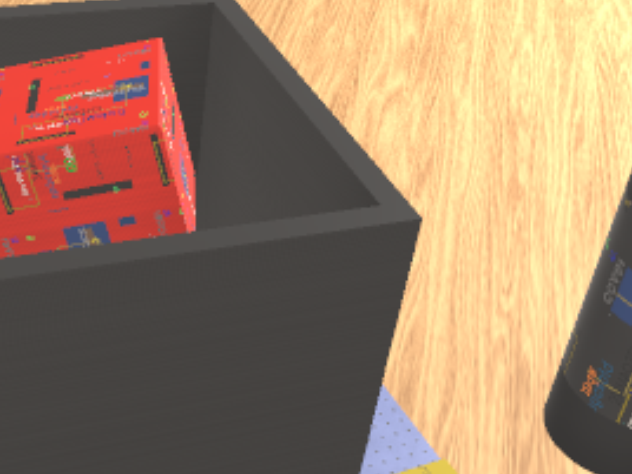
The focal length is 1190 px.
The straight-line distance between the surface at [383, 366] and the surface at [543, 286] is 13.8 inches.
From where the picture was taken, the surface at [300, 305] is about 17.6 inches away.
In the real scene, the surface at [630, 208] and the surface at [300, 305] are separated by 9.1 inches, point to point.
